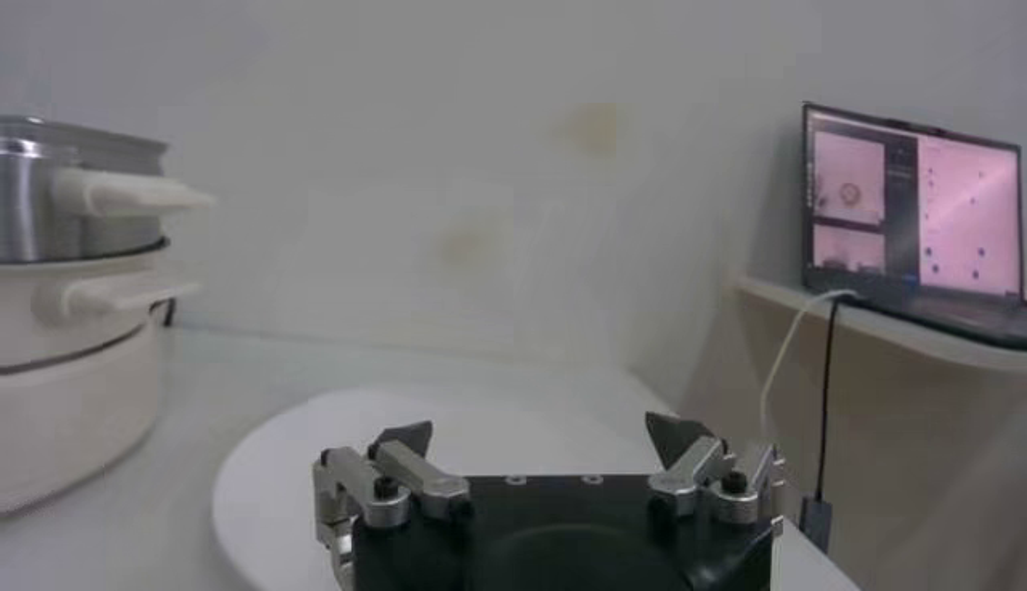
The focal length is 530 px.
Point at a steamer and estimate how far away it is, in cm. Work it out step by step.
Location: (74, 371)
Endpoints: (105, 132), (105, 466)
Size in pixels = 466 − 132 = 334 px
Actual size ≈ 21.4 cm
Distance = focal length × actual size / size in pixels = 530 × 21.4 / 334 = 34.0 cm
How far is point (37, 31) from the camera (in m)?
0.589
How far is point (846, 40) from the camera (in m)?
0.733
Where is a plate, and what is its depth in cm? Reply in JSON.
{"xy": [273, 466], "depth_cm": 35.9}
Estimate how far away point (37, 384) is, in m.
0.294
